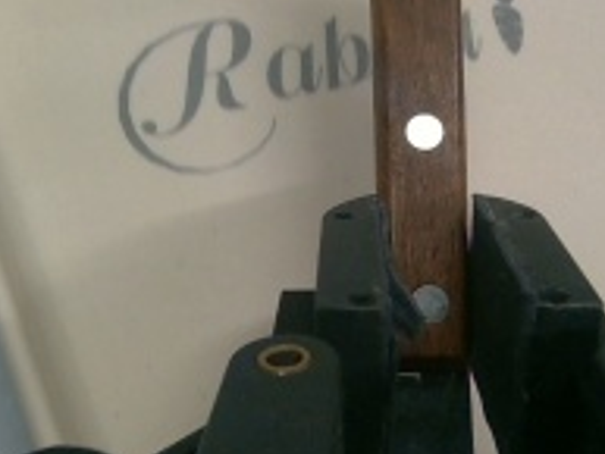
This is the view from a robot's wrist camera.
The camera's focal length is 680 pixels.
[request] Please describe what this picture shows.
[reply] A dark gripper is at the lower end of a brown wooden piece with two round metallic rivets, in front of a cream surface with grey decorative lettering.
[request] Using depth, how far is pixel (308, 95) from the handle at (415, 61) in millimeters?
[reply] 42 millimeters
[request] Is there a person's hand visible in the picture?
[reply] No, there is no person's hand in view.
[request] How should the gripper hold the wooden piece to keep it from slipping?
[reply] Firmly, by its two long sides.
